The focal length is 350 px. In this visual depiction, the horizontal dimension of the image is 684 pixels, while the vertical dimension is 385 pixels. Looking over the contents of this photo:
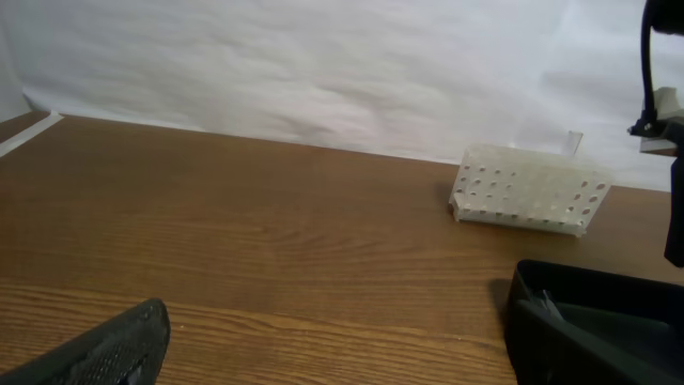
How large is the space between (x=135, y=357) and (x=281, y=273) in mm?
275

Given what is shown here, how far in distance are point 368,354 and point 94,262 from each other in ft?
0.918

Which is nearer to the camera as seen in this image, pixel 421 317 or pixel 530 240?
pixel 421 317

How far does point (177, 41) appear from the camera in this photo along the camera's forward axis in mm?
575

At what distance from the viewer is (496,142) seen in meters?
0.621

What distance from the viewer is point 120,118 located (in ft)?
2.130

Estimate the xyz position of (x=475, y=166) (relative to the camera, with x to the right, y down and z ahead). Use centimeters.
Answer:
(18.4, -3.6, 45.2)

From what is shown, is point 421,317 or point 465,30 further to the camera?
point 465,30

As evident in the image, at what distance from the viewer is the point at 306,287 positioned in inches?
13.55

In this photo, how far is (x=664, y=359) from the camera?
309mm

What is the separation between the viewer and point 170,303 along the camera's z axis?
31.0cm

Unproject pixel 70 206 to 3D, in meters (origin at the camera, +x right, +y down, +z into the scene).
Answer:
(-0.319, 0.016, 0.413)

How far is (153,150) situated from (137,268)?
0.934 feet

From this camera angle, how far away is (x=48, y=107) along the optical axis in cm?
64.9

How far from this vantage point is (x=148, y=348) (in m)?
0.089

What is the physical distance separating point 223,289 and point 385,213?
0.778ft

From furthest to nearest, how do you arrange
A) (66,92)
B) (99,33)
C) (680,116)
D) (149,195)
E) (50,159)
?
1. (66,92)
2. (99,33)
3. (50,159)
4. (149,195)
5. (680,116)

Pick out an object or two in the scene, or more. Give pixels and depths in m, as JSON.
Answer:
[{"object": "rack", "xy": [530, 191], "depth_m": 0.451}]
